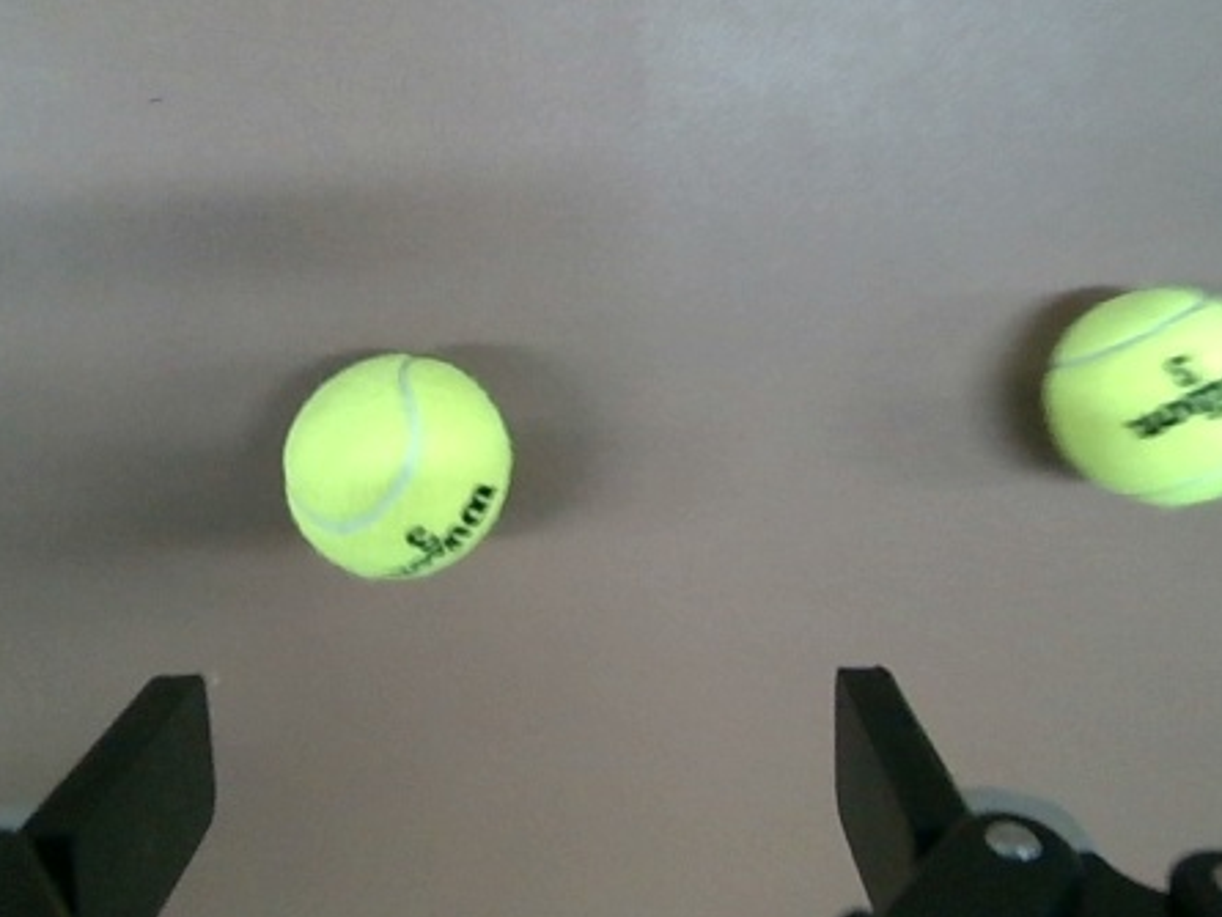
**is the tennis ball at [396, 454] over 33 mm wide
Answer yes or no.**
Yes.

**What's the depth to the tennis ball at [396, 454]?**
About 293 mm.

